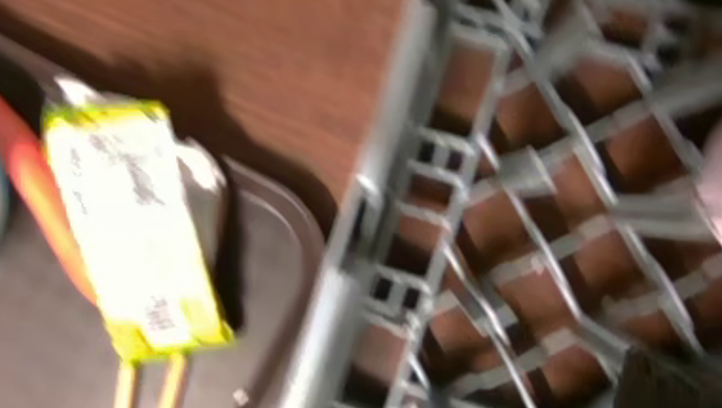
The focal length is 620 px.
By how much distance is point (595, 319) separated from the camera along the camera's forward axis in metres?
0.294

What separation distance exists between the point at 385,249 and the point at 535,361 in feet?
0.279

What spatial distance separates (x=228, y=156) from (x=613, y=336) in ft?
0.658

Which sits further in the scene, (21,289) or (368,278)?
(21,289)

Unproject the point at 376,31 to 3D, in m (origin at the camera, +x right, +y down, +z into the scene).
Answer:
(0.007, -0.087, 0.308)

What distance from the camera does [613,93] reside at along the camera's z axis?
0.293 meters

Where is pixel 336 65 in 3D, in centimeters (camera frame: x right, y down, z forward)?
(-1.3, -7.0, 30.9)

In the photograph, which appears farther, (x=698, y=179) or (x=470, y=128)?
(x=470, y=128)

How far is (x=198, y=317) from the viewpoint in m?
0.283

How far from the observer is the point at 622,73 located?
29.3 centimetres

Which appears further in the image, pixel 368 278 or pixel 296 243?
pixel 296 243

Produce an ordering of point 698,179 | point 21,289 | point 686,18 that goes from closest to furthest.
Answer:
point 698,179 → point 686,18 → point 21,289

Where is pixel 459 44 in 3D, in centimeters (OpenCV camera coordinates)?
(4.6, -7.6, 29.5)

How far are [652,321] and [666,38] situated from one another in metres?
0.127

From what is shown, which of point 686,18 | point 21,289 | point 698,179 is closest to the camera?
point 698,179

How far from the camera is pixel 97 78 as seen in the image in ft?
1.037

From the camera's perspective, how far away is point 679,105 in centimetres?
28.3

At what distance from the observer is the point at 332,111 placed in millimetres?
308

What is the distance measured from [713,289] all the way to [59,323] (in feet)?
1.041

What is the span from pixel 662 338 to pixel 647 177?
73 millimetres

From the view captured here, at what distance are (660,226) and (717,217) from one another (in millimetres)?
45

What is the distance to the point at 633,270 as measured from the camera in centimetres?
29.4

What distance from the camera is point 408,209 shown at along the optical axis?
292 mm
